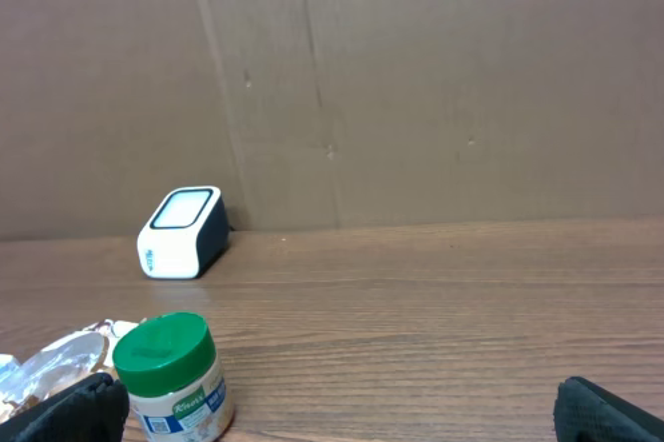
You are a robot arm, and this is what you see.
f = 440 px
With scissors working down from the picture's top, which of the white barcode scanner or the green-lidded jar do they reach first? the white barcode scanner
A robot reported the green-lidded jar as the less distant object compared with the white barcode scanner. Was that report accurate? yes
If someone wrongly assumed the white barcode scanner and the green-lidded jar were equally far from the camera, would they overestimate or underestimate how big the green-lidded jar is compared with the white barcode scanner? overestimate
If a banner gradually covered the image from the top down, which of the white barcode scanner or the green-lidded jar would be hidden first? the white barcode scanner
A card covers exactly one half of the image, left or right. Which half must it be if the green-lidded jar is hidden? left
